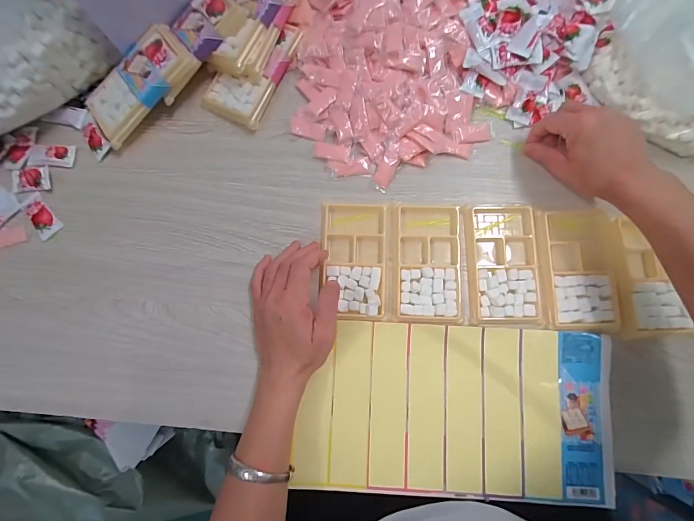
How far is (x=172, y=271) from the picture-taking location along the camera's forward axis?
40.2cm

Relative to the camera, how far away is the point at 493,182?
1.382ft

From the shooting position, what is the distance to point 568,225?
40.1 centimetres

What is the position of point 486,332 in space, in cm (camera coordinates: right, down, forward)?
(15.2, 7.9, 38.2)

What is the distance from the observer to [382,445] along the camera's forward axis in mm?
371

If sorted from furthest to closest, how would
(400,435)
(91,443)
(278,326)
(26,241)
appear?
1. (91,443)
2. (26,241)
3. (400,435)
4. (278,326)

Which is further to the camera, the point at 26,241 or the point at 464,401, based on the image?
the point at 26,241

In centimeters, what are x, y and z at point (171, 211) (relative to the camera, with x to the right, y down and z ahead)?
(-21.1, -5.9, 42.1)

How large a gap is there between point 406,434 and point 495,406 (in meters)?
0.099

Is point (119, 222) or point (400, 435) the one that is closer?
point (400, 435)

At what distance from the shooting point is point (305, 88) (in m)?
0.432

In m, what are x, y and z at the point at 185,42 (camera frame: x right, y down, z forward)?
(-0.190, -0.256, 0.411)

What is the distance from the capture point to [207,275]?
0.400 metres

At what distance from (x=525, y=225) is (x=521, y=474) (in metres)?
0.266

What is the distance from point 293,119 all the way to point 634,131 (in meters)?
0.359

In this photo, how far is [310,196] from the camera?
0.416 meters

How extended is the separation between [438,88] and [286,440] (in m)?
0.419

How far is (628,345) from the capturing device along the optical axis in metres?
0.378

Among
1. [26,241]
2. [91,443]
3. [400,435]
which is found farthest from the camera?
[91,443]

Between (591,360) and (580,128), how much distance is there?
0.240m

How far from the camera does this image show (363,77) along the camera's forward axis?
0.410 meters

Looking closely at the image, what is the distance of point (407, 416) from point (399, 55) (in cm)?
40.6

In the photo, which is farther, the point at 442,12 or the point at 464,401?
the point at 442,12
